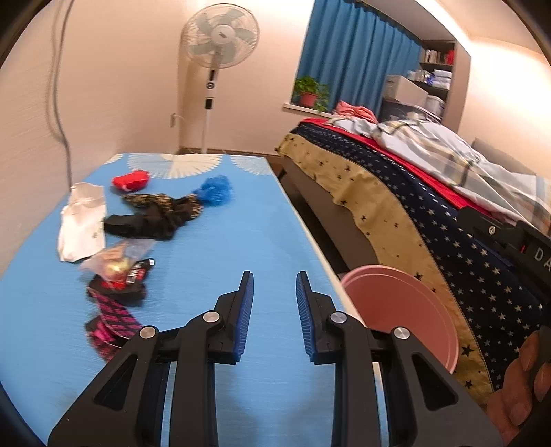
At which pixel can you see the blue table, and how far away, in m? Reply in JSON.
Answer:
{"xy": [214, 261], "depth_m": 0.247}

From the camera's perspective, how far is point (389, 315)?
0.377m

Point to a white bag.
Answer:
(83, 224)

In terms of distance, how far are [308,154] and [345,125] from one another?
21.3cm

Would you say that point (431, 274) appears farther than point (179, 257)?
Yes

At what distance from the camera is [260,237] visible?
303 mm

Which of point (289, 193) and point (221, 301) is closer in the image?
point (221, 301)

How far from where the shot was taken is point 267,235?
0.309m

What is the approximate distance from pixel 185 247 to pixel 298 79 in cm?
187.0

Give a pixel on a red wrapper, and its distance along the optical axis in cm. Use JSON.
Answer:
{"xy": [131, 181], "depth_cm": 33.2}

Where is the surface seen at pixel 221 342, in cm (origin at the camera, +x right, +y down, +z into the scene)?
(-2.0, 4.3, 6.6)

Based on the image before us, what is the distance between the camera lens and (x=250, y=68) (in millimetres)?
1187

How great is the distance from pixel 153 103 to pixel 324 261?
3.041ft

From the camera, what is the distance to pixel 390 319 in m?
0.378

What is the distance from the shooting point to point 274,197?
0.405 metres

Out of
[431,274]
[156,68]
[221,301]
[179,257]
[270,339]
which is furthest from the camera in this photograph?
[156,68]

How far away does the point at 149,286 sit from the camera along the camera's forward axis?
19.3 centimetres

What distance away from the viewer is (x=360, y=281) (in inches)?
13.46

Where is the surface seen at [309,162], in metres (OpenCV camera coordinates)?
(0.141, -0.267, 0.874)

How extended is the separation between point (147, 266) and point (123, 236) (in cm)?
9.3

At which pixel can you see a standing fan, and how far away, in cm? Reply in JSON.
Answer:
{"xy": [217, 69], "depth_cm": 99.0}
